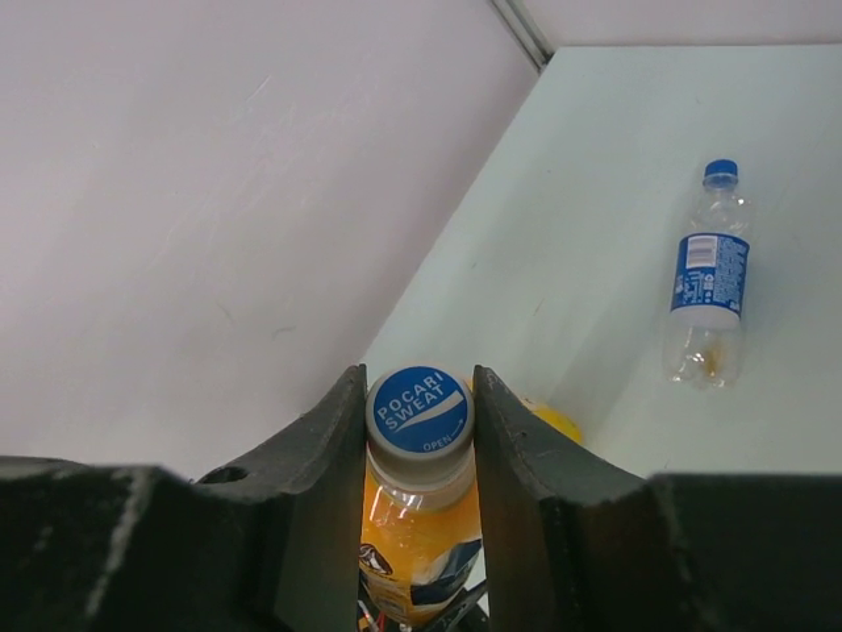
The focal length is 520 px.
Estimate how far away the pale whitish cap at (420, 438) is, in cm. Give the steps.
Real size ≈ 3.1 cm
Edge pixels: (420, 366), (420, 490)
Apparent size = 490 - 366 = 124 px
Depth = focal length · real size / apparent size = 520 · 3.1 / 124 = 13.0 cm
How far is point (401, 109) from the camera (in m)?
0.76
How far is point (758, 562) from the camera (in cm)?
3.1
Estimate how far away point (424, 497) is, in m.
0.14
